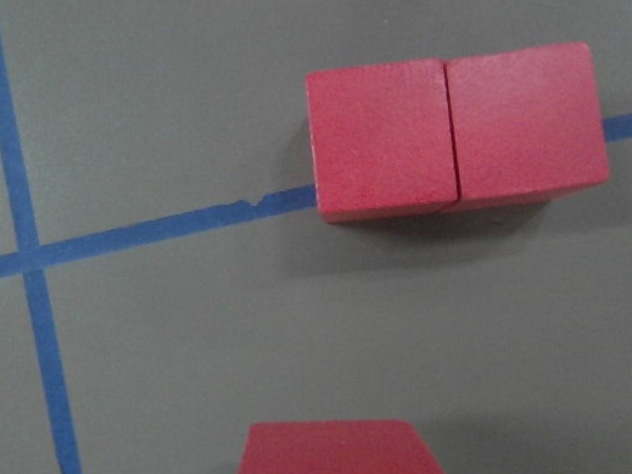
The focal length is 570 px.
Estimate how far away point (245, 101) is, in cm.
25.1
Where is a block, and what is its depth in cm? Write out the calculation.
Pixel: (368, 469)
Opposite edges: (239, 469), (440, 469)
Apparent size = 440 - 239 = 201 px
Real size ≈ 5.0 cm
Distance = focal length * real size / apparent size = 570 * 5.0 / 201 = 14.2 cm
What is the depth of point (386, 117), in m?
0.196
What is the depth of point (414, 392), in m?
0.241
